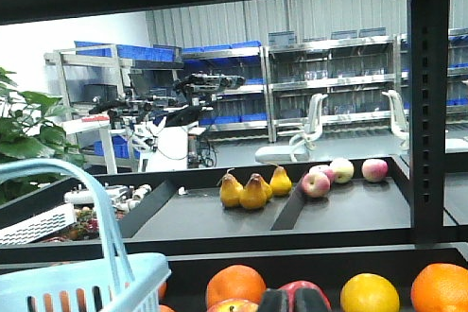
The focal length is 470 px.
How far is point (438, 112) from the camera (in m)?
0.752
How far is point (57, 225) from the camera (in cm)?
117.7
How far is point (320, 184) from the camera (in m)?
1.349
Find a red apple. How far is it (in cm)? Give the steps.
Pixel: (315, 184)
Opposite edges: (301, 184), (330, 184)
Apparent size = 330 − 301 = 29 px
True size ≈ 8.6 cm
Distance from the camera = focal length × true size ÷ apparent size = 470 × 8.6 ÷ 29 = 139.4 cm
